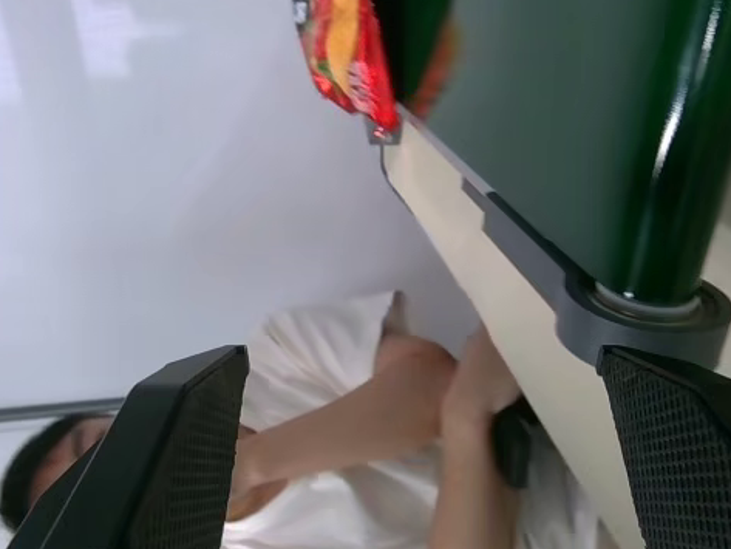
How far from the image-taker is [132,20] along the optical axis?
0.862 metres

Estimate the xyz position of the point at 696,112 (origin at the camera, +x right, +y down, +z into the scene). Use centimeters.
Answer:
(4.6, -2.2, 8.5)

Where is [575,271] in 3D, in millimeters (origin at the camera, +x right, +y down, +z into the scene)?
(39, 0, 112)

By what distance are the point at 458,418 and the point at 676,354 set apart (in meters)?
0.641

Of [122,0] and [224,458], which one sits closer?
[224,458]

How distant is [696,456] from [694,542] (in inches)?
0.43

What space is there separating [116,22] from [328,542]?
29.91 inches

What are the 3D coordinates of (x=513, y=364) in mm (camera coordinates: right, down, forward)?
(111, 68, 453)

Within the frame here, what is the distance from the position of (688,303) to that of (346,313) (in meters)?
0.782

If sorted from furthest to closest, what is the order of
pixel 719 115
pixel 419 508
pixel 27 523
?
1. pixel 419 508
2. pixel 719 115
3. pixel 27 523

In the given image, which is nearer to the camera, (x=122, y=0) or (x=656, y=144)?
(x=656, y=144)

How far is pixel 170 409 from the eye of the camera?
73mm

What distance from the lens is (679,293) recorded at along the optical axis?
0.318 ft

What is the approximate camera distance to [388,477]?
0.762 metres

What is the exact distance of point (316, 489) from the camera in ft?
2.474

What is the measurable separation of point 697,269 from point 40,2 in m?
0.949

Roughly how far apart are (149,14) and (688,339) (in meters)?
0.924

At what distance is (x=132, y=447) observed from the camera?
0.221ft

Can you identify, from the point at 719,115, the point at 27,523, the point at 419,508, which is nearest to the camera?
the point at 27,523

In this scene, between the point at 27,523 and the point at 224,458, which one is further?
the point at 224,458

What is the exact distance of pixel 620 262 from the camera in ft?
0.327

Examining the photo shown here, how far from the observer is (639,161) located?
3.69 inches

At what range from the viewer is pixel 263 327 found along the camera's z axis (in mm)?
896
